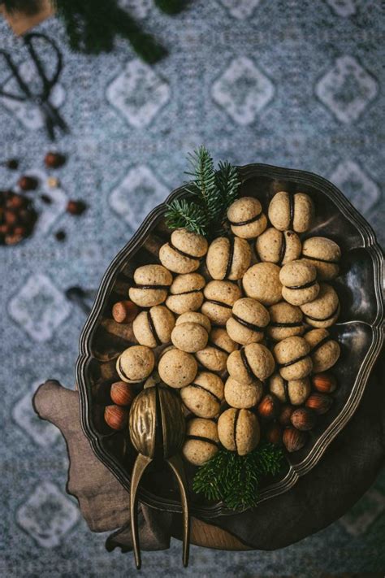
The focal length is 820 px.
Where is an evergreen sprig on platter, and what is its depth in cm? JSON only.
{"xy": [237, 475], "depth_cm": 58.4}
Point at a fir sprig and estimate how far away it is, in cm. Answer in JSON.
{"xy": [205, 196], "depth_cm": 60.2}
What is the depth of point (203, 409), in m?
0.603
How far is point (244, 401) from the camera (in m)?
0.596
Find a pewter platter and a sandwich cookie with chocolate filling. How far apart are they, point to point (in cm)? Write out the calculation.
Pewter platter: at (347, 330), depth: about 61.5 cm
Sandwich cookie with chocolate filling: at (183, 251), depth: about 60.6 cm
Difference in the image plane: about 13.7 cm
Depth difference = 61.5 - 60.6 = 0.9 cm
Distance = sqrt(difference in the image plane^2 + depth difference^2) = sqrt(13.7^2 + 0.9^2) = 13.7 cm
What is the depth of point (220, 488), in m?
0.589
